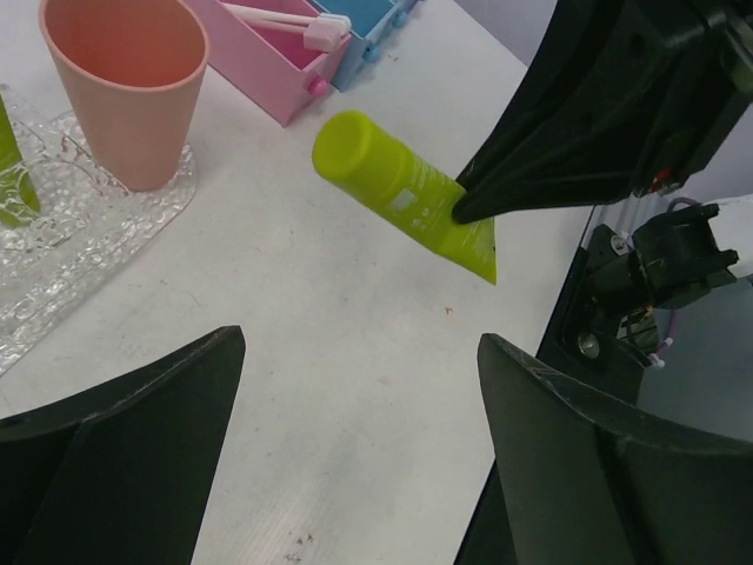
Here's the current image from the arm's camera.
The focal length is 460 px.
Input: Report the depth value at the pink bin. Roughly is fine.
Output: 0.40 m
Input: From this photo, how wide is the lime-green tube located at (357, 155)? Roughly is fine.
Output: 0.03 m
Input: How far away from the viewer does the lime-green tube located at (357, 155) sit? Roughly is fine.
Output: 0.17 m
